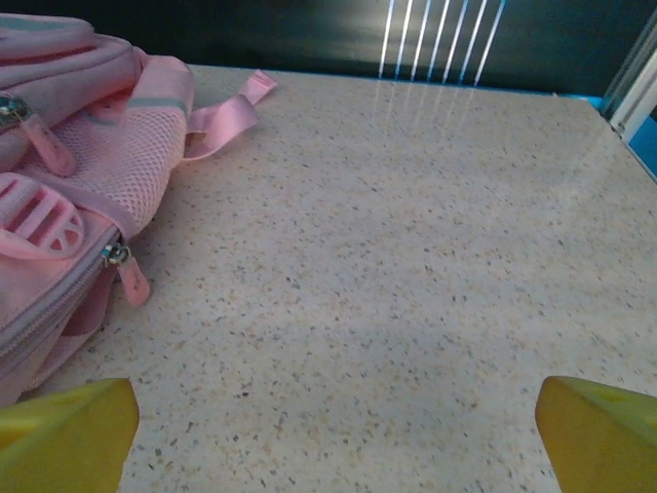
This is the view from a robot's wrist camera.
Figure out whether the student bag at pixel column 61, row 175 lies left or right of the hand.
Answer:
left
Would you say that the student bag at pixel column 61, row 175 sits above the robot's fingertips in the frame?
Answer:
yes
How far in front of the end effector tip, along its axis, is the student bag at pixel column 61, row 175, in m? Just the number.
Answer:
0.128
